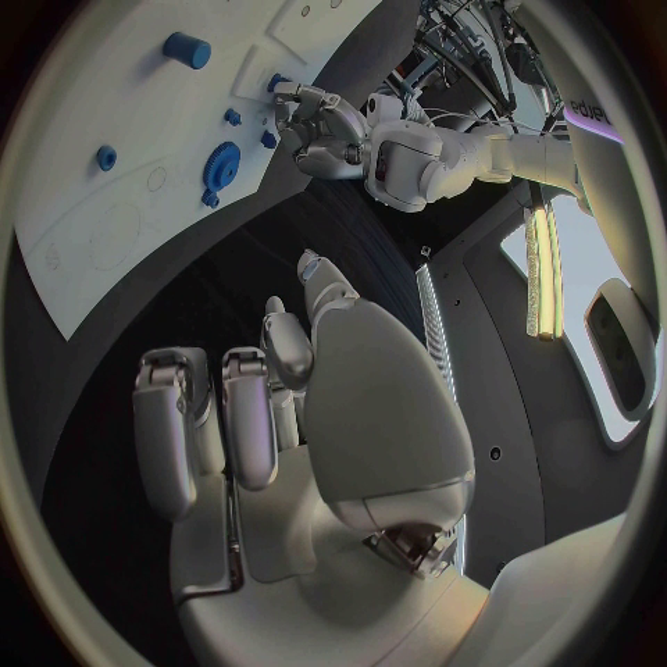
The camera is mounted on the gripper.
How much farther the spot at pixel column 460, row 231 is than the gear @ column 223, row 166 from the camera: 7.2 ft.
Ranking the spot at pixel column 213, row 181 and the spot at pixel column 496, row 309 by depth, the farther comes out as the spot at pixel column 496, row 309.
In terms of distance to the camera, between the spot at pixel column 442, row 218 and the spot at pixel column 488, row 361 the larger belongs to the spot at pixel column 442, row 218.
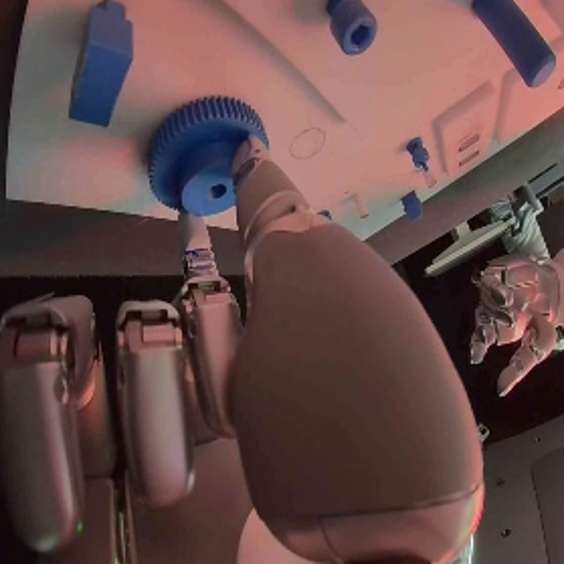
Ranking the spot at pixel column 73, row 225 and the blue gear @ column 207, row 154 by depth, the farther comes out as the spot at pixel column 73, row 225.
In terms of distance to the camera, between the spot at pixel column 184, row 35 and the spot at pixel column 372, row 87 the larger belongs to the spot at pixel column 372, row 87.
